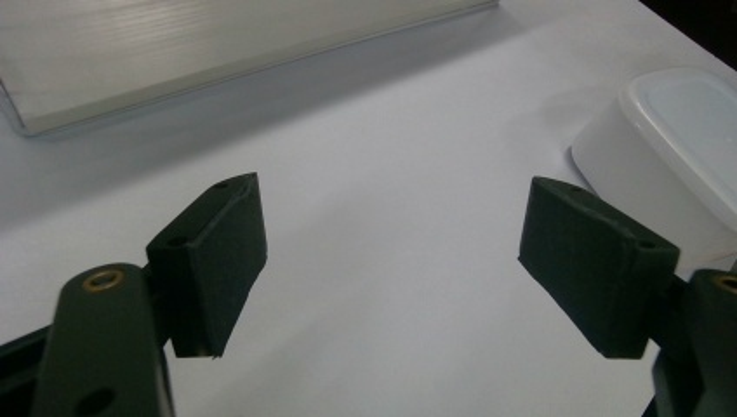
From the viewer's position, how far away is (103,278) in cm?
7.1

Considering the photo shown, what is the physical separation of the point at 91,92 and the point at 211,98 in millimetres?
60

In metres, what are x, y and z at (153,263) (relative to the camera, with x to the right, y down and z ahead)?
(-0.041, 0.010, 0.072)

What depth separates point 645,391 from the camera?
206 millimetres

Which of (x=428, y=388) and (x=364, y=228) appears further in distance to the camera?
(x=364, y=228)

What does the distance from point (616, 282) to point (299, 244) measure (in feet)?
0.487

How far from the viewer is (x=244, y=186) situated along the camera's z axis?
0.096 meters

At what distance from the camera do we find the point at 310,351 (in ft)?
0.564

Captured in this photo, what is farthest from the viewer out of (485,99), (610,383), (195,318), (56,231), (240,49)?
(485,99)

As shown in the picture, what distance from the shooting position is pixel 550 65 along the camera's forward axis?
1.148ft

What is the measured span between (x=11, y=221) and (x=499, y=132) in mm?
290

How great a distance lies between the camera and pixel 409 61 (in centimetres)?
29.9

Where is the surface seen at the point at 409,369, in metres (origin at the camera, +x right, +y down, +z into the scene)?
(0.019, 0.077, 0.180)

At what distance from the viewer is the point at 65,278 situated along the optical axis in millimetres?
161

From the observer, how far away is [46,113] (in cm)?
18.7

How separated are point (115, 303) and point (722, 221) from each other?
10.80 inches

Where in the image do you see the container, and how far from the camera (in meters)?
(685, 148), 0.216 meters

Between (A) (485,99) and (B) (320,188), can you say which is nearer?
(B) (320,188)
